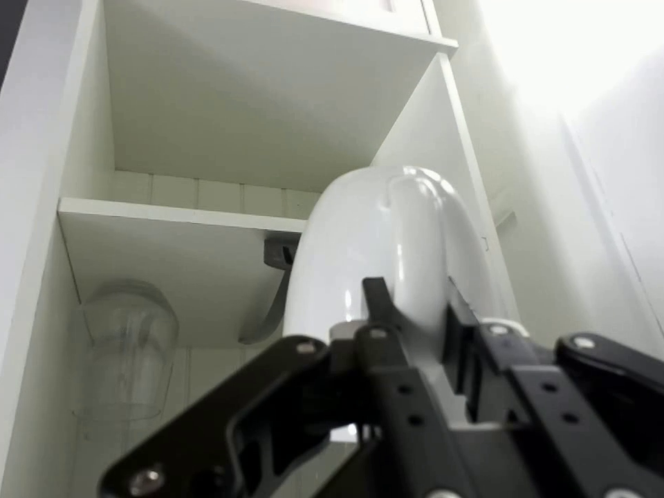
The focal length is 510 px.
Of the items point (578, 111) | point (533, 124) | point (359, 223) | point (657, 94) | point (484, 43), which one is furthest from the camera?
point (484, 43)

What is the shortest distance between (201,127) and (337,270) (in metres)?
0.518

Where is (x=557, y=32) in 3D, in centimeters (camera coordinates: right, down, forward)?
(28.0, -26.9, 64.2)

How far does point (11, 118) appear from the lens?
695mm

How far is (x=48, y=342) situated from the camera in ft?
1.107

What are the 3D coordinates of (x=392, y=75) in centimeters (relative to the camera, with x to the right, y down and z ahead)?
(7.0, -20.2, 59.7)

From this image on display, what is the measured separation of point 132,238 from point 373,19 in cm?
35.7

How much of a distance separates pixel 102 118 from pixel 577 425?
0.554 meters

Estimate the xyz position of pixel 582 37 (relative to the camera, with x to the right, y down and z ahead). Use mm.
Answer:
(293, -248, 606)

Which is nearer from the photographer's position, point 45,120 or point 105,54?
point 105,54

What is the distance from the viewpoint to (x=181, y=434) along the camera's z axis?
0.092 metres

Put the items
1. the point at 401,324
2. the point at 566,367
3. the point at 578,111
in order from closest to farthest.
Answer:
the point at 566,367 → the point at 401,324 → the point at 578,111

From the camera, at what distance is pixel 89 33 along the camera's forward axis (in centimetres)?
42.6

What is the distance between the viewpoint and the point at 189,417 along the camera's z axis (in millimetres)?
96

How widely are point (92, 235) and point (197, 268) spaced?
0.298 ft

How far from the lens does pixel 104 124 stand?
0.549m

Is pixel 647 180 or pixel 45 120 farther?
pixel 45 120

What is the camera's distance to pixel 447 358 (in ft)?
0.501

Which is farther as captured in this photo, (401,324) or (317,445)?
(401,324)

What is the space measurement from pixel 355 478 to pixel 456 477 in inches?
0.74

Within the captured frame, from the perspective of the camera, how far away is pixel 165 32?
517mm

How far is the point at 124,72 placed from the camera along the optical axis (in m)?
0.555

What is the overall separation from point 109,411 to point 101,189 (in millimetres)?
264
